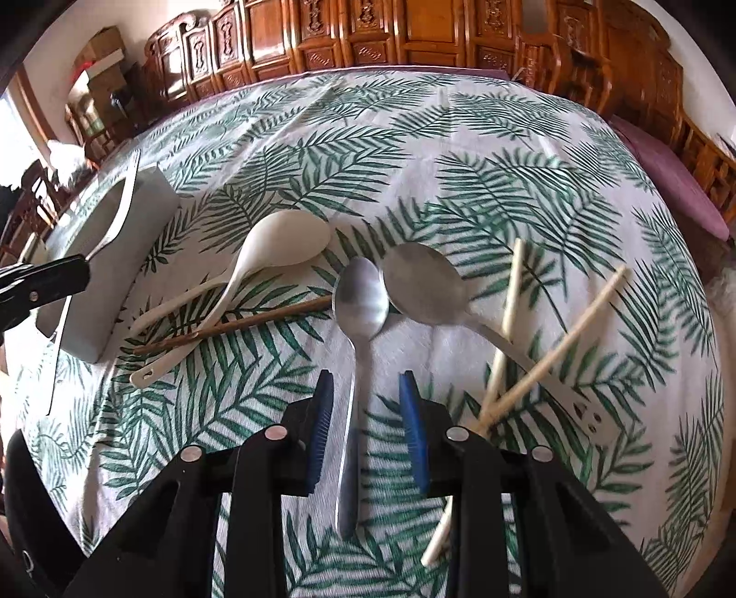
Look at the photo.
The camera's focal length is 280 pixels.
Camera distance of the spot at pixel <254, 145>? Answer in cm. 28.4 centimetres
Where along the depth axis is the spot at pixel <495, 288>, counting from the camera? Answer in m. 0.152 metres
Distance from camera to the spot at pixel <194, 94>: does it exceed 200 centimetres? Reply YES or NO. NO
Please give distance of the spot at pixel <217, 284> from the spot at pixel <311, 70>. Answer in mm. 1217 millimetres
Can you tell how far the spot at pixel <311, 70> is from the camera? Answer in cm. 86.1 centimetres
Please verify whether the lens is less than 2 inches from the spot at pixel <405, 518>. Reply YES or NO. NO
